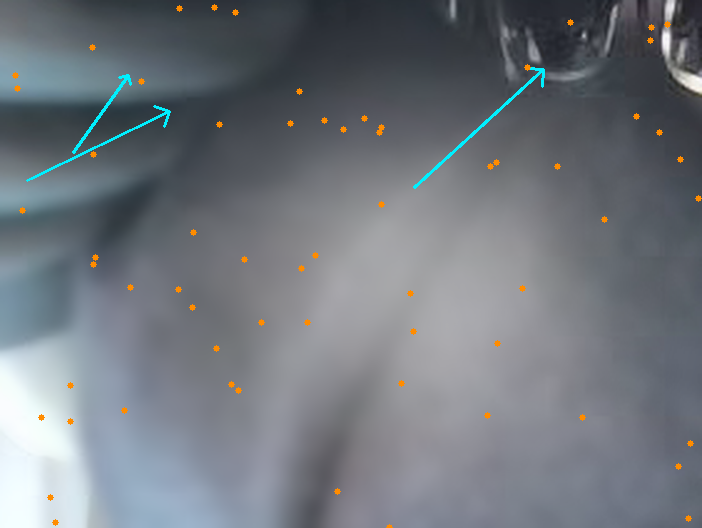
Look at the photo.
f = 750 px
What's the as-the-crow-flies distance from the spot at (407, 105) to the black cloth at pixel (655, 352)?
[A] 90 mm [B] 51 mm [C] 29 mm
C

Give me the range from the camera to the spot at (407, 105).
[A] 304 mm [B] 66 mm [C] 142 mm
B

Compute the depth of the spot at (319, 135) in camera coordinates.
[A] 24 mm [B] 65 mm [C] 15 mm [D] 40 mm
B

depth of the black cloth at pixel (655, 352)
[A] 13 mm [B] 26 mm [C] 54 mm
C

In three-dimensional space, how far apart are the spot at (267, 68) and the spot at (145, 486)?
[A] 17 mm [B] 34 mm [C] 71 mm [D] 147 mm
B

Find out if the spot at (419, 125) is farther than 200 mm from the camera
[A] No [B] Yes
A

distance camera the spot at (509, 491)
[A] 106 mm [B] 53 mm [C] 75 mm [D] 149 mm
B

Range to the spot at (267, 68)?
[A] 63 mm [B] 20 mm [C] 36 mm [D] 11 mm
A

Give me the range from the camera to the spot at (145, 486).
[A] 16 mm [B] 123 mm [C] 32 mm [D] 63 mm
D

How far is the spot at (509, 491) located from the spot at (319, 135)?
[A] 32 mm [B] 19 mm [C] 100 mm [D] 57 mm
A

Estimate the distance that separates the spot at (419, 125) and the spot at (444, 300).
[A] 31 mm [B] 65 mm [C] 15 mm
C

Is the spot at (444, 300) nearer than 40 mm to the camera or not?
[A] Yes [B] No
B

